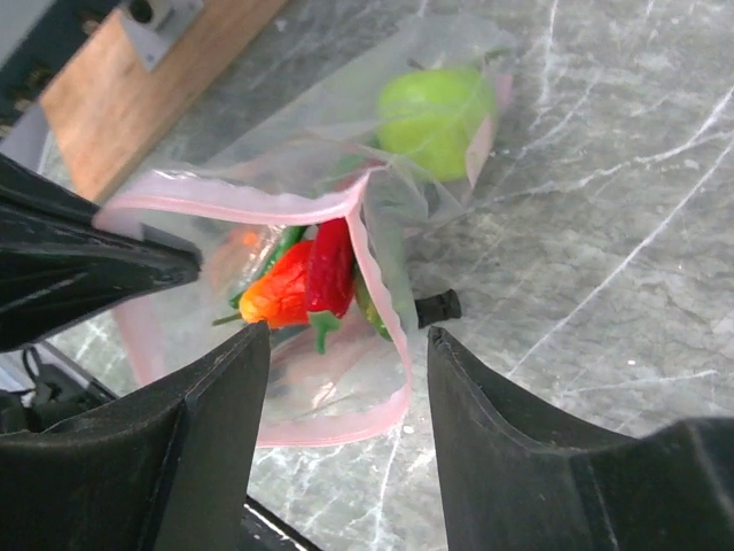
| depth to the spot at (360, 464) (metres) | 0.418 |
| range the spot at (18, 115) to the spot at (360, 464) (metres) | 0.356 |
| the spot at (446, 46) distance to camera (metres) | 0.408 |
